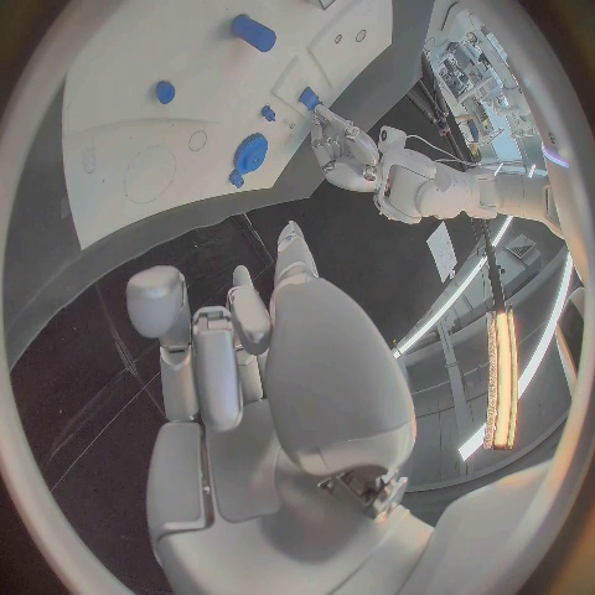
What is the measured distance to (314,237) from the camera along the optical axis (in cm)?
102.2

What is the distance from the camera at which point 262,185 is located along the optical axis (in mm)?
363

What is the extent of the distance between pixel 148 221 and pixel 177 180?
6.3 centimetres

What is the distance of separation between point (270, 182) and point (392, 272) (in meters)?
0.967

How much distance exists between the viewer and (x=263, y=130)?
21.2 cm

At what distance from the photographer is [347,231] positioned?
99.4 cm

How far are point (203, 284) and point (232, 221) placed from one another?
1.027 feet

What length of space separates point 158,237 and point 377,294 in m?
1.156

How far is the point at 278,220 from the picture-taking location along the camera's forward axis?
0.980 metres

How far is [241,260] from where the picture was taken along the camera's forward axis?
0.830 m

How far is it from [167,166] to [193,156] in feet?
0.116

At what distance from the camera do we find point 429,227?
91.2cm

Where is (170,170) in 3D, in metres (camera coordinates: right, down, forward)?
(-0.144, -0.120, 0.144)

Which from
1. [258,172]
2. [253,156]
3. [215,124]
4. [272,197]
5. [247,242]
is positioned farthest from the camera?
[247,242]

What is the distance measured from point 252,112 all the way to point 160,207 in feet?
0.524

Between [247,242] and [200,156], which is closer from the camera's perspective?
[200,156]

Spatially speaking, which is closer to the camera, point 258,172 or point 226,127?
point 226,127

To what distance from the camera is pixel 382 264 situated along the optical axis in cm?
101.0

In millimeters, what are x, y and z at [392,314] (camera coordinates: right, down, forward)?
(709, 96, 1063)

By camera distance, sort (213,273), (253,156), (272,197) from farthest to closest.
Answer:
(213,273), (272,197), (253,156)

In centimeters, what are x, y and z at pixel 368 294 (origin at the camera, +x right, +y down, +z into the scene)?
(51.3, -1.6, 105.7)

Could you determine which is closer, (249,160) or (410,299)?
(249,160)

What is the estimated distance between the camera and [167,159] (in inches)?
5.12
